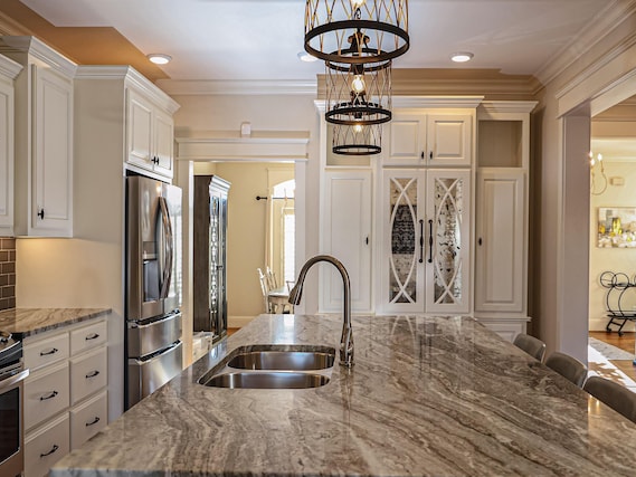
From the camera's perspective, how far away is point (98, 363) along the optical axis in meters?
3.42

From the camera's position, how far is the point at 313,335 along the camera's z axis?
2.54 metres

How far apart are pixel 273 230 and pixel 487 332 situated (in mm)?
5723

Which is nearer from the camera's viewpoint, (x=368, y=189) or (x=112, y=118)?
(x=112, y=118)

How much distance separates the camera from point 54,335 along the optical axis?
2.93 m

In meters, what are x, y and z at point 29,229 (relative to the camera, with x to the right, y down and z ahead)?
(-1.58, -0.05, 3.09)

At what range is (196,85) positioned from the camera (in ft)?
15.8

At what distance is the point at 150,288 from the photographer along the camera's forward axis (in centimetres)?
373

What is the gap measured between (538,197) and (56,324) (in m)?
3.69

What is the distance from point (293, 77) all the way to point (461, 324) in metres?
2.67

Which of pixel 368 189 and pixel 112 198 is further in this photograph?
pixel 368 189

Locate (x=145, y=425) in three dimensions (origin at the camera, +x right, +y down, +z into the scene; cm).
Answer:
(-40, 44, 132)

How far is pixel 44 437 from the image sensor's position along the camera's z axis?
2846 mm

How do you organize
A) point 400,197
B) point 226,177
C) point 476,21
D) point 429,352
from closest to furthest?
1. point 429,352
2. point 476,21
3. point 400,197
4. point 226,177

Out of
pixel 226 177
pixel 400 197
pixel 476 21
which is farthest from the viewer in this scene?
pixel 226 177

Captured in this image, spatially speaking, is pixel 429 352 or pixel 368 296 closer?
pixel 429 352

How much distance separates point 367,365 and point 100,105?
2.60m

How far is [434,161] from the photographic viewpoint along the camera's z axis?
4.35 meters

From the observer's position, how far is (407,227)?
14.4 ft

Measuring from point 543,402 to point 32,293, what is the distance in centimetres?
319

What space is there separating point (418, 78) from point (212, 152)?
1.86m

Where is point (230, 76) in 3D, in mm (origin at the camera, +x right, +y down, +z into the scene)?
(-724, -1348, 4649)

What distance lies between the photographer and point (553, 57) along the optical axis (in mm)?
4047
